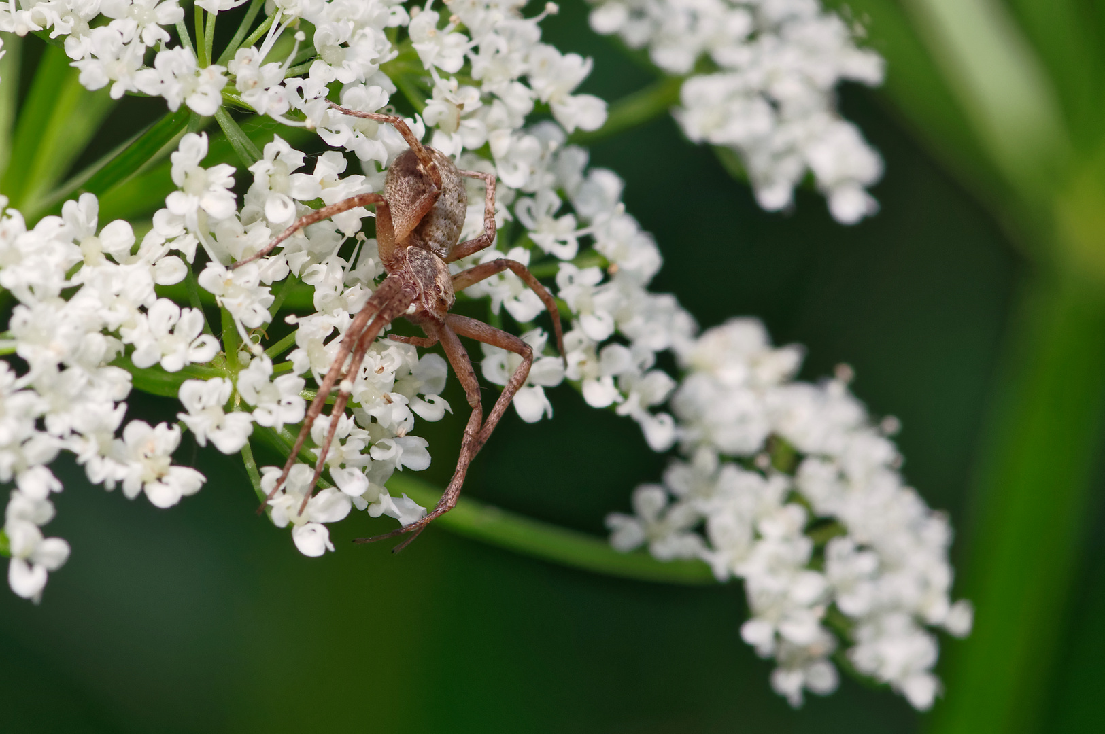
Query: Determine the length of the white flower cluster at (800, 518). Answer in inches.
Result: 1.0
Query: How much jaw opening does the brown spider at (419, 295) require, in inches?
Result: 0.6
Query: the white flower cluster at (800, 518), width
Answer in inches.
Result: 0.5
